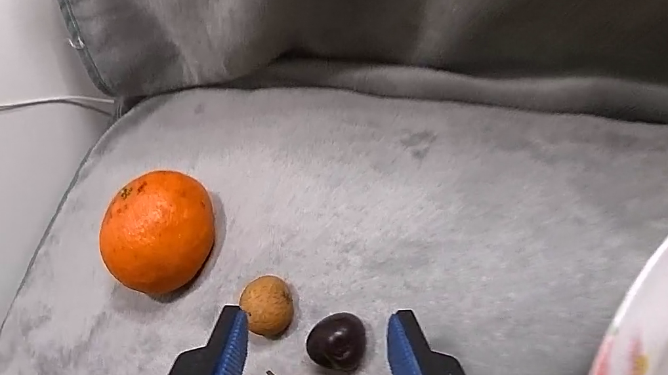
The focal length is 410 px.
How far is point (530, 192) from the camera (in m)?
0.159
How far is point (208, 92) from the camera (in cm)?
32.2
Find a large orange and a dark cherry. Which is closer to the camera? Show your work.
Large orange: at (159, 224), depth ≈ 20.0 cm
Dark cherry: at (337, 336), depth ≈ 15.1 cm
Depths: 15.1 < 20.0
Closer: dark cherry
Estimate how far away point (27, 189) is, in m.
0.338
